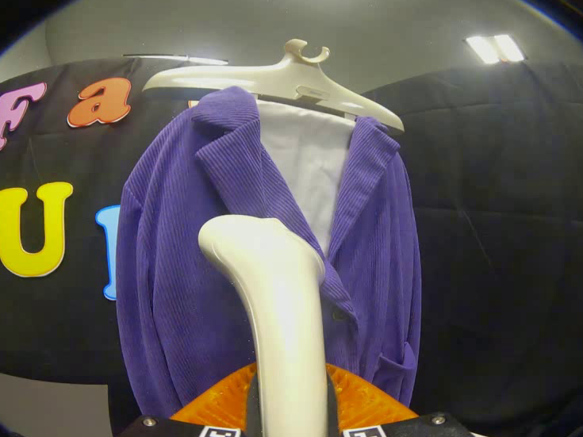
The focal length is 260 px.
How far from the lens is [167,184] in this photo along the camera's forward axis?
0.706ft

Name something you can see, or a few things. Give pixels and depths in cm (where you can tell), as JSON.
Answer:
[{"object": "soft hanging jacket", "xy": [175, 274], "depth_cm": 20.6}, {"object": "steamer", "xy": [278, 330]}]

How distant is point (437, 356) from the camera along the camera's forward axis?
61.6cm

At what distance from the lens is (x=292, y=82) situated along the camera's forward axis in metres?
0.303

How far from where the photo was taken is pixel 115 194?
2.156 ft

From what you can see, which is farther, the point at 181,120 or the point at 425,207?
the point at 425,207

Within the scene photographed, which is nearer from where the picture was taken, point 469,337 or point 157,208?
point 157,208

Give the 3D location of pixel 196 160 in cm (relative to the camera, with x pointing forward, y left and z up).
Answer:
(22.3, 8.6, 6.3)

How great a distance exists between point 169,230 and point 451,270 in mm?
752

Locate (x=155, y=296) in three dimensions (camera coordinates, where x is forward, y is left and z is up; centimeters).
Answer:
(19.7, 12.1, -7.5)

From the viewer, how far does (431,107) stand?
0.801 meters

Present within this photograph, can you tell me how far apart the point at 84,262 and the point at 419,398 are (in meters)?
1.210

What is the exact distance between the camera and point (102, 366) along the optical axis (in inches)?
20.52

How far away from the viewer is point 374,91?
1.099 m

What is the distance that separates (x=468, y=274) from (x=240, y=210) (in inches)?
27.47

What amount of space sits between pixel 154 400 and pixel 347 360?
0.234 metres

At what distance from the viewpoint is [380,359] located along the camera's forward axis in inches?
10.58
